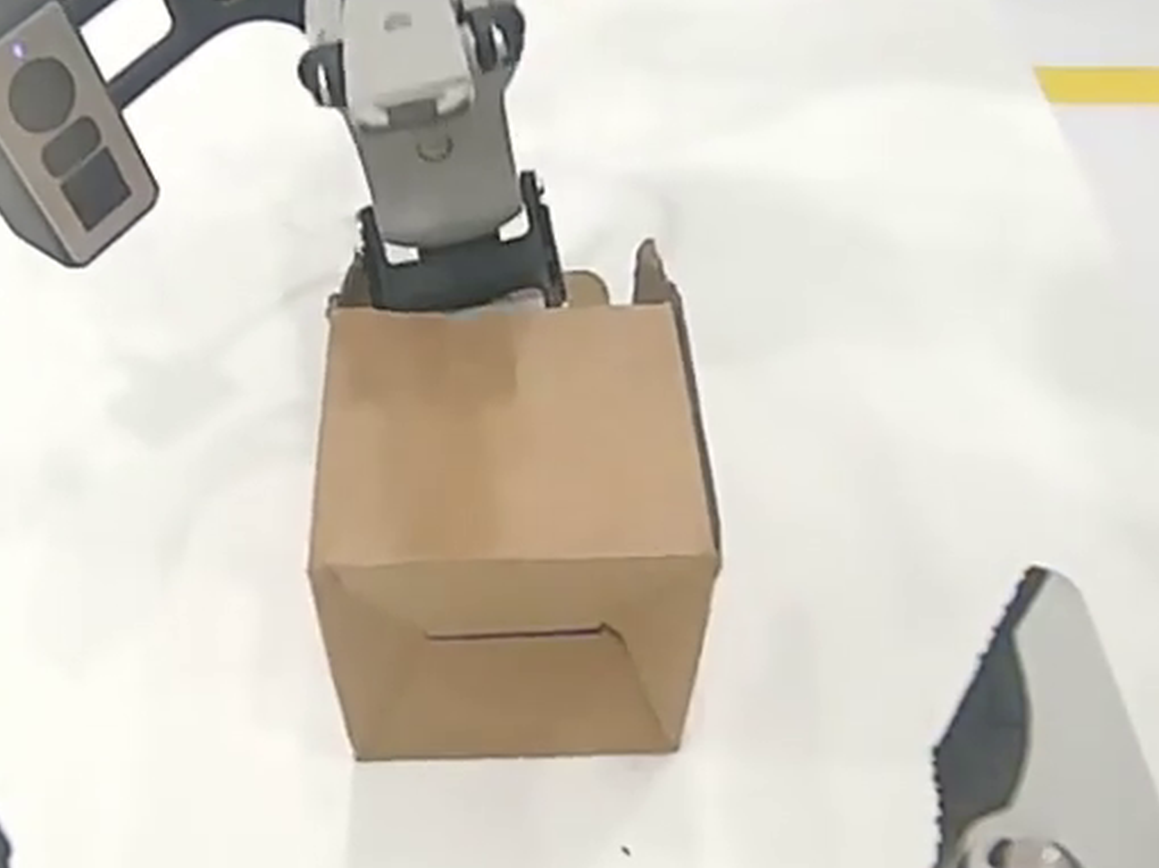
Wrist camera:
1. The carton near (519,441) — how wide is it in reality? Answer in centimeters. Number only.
8.1
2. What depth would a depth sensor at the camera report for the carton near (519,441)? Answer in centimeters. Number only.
22.9
